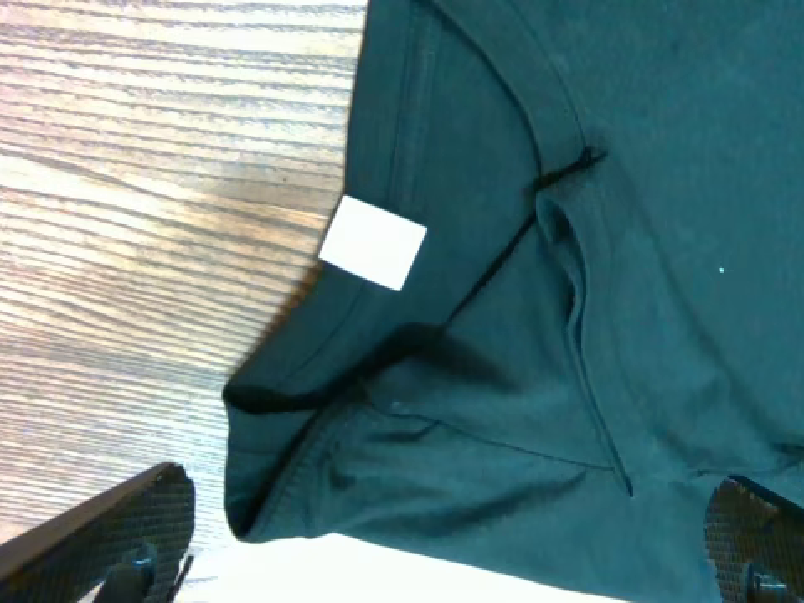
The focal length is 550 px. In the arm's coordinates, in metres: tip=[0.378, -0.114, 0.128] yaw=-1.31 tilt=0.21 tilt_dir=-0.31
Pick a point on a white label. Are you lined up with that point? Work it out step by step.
White label: pixel (372, 242)
Where the gripper would land: (415, 293)
Error right in the picture ≈ -0.017 m
Error up in the picture ≈ 0.022 m
Picture right, in the arm's axes = (cos(yaw), sin(yaw)) = (cos(-1.31), sin(-1.31)) = (0.258, -0.966)
Picture up, in the arm's axes = (-sin(yaw), cos(yaw)) = (0.966, 0.258)
Move = error right · picture right + error up · picture up = -0.017 · (0.258, -0.966) + 0.022 · (0.966, 0.258) = (0.017, 0.022) m
Goal = tip + move = (0.378, -0.114) + (0.017, 0.022) = (0.395, -0.092) m
Length of the move = √(0.017² + 0.022²) = 0.028 m
Lined up (within 0.02 m)? 0.028 ≥ 0.02, so no
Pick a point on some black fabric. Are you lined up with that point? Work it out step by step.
Black fabric: pixel (684, 315)
Where the gripper would land: (415, 293)
Error right in the picture ≈ 0.117 m
Error up in the picture ≈ -0.012 m
Picture right, in the arm's axes = (cos(yaw), sin(yaw)) = (cos(-1.31), sin(-1.31)) = (0.258, -0.966)
Picture up, in the arm's axes = (-sin(yaw), cos(yaw)) = (0.966, 0.258)
Move = error right · picture right + error up · picture up = 0.117 · (0.258, -0.966) + (-0.012) · (0.966, 0.258) = (0.019, -0.116) m
Goal = tip + move = (0.378, -0.114) + (0.019, -0.116) = (0.397, -0.230) m
Length of the move = √(0.019² + (-0.116)²) = 0.118 m
Lined up (within 0.02 m)? 0.118 ≥ 0.02, so no
